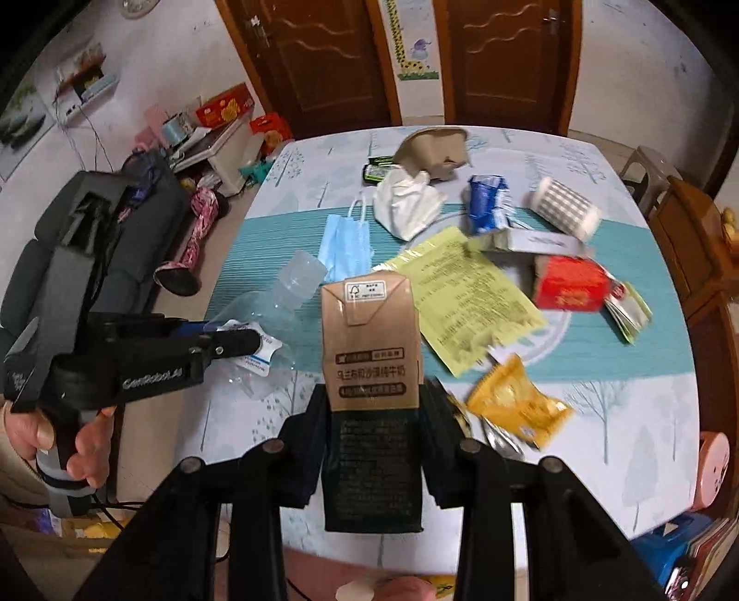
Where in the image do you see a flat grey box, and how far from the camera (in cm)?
[541, 241], 22.1 cm

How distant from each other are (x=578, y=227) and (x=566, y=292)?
9.3 centimetres

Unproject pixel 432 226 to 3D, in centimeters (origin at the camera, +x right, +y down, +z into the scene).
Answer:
(7.6, -11.2, 32.7)

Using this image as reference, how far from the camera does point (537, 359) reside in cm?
23.6

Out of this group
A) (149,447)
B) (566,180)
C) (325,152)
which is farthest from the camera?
(149,447)

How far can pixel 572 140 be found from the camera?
37.6cm

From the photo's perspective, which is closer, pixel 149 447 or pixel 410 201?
pixel 410 201

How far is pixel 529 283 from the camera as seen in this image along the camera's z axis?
10.62 inches

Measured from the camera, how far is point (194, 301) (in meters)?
1.269

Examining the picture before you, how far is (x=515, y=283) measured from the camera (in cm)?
27.4

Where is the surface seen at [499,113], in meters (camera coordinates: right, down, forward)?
(0.936, -1.487, 1.503)

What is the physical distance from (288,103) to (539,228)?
214.4cm

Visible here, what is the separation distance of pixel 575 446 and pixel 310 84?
2.271m

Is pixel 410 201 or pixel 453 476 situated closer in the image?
pixel 453 476

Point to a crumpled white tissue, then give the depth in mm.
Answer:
(407,204), 282 mm

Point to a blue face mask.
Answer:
(344, 245)

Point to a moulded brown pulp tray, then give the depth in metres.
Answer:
(430, 148), 0.289 metres

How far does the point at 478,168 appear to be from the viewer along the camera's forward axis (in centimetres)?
36.3

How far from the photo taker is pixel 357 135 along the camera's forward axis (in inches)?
18.32

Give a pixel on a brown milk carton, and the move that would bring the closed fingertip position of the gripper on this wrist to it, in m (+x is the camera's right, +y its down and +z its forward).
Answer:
[372, 352], offset (0.000, -0.023, -0.018)

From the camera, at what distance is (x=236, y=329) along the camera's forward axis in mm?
182

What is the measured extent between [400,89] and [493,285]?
1.791m

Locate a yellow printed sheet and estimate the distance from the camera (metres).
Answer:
(467, 296), 0.255 metres
